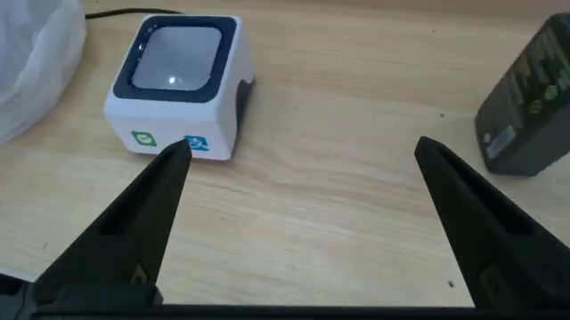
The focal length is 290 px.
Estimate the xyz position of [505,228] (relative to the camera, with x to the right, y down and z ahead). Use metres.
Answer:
(0.062, 0.020, 0.080)

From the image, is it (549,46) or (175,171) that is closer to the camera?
(175,171)

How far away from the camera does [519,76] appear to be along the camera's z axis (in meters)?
0.223

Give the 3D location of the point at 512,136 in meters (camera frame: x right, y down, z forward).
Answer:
(0.185, -0.018, 0.230)

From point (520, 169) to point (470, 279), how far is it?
0.723 feet

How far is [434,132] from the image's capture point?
10.99 inches

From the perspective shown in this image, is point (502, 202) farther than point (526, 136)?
No

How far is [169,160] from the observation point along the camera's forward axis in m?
0.105

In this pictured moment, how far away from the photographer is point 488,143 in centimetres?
26.1

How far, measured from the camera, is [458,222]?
0.303 feet

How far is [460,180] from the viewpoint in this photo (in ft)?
0.310

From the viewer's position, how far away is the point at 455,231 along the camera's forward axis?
0.094 metres

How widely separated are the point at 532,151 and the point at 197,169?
0.283 meters

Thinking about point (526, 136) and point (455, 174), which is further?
point (526, 136)

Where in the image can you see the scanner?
(178, 71)

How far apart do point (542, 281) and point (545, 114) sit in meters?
0.195

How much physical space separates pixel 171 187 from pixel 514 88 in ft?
0.879

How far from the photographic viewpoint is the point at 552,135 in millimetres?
207
